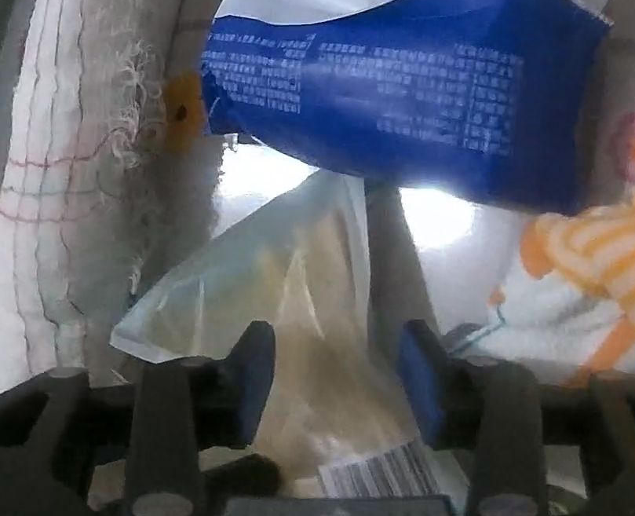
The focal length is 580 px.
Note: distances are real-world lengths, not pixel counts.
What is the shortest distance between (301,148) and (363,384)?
0.213 feet

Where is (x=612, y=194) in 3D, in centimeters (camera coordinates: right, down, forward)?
(7.9, -1.6, 14.3)

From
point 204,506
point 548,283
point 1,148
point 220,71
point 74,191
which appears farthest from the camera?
point 1,148

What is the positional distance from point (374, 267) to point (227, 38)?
0.273 ft

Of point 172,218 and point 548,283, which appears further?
point 172,218

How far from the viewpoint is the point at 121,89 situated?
0.695 feet

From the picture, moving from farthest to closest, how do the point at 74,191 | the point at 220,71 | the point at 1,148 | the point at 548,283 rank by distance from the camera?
the point at 1,148
the point at 74,191
the point at 220,71
the point at 548,283

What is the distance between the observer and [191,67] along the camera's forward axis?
0.233 m

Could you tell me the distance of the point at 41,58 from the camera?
214 mm

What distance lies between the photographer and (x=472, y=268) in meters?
0.166

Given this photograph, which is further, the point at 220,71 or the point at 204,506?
the point at 220,71

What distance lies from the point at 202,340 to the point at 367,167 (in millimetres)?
67

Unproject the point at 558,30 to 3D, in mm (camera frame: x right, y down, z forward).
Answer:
(55, -51, 119)

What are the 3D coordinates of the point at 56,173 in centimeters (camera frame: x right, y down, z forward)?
(-10.1, -3.1, 21.1)

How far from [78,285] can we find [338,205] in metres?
0.118

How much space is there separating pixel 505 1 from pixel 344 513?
108 mm

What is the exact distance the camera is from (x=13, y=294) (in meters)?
0.226

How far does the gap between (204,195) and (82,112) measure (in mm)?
58

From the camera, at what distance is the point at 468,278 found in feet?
0.548

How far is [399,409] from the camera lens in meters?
0.139

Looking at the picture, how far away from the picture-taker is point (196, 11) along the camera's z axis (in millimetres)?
231

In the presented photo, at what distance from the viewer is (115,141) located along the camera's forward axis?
0.215 metres
